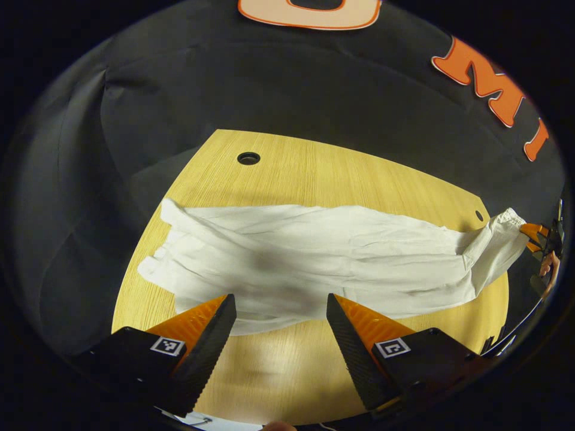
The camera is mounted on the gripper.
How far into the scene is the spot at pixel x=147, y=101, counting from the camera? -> Approximately 29 cm
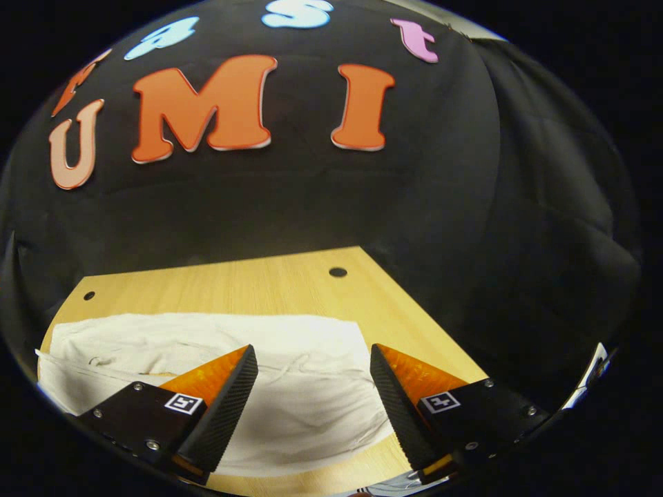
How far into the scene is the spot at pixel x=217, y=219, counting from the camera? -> Approximately 59 cm
